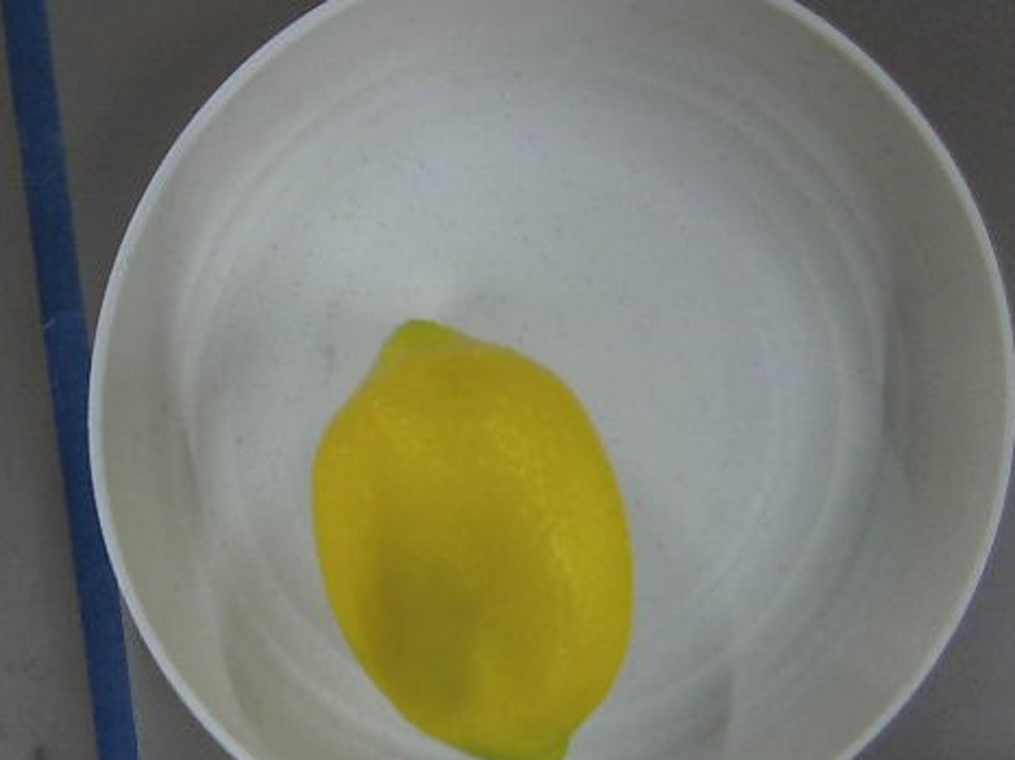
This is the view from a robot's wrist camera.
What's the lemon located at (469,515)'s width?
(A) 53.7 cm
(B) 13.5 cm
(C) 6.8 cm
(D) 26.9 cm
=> (C)
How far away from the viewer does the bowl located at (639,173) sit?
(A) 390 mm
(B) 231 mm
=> (B)
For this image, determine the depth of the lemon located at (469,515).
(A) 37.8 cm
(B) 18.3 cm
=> (B)
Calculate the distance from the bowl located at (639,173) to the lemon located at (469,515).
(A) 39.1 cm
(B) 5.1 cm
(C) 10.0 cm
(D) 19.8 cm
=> (C)
